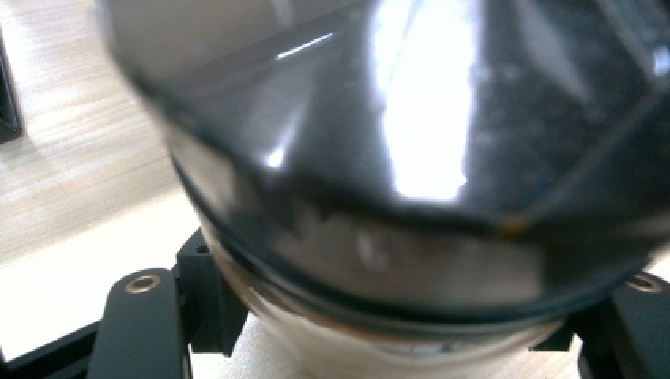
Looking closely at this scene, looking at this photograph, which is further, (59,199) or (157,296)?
(59,199)

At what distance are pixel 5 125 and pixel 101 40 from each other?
0.073m

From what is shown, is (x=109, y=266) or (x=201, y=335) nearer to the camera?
(x=201, y=335)

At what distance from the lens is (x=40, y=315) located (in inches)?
5.27

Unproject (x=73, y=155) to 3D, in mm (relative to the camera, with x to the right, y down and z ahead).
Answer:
(-130, -17, 168)

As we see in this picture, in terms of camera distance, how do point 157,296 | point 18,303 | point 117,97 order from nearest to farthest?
1. point 157,296
2. point 18,303
3. point 117,97

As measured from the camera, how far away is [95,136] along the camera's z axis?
0.174 meters

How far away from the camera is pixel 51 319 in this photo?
13.4 cm

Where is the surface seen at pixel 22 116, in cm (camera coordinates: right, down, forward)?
(-16.2, -3.8, 17.6)

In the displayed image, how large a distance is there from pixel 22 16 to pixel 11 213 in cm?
13.8

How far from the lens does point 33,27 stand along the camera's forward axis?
8.11 inches

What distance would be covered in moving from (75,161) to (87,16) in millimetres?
113

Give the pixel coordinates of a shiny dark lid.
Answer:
(441, 142)

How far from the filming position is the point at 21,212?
15.3cm

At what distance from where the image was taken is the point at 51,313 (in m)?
0.135

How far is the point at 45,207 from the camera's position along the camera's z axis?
0.509 feet

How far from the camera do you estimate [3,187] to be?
0.158 m

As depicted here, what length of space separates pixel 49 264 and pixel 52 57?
0.421 ft
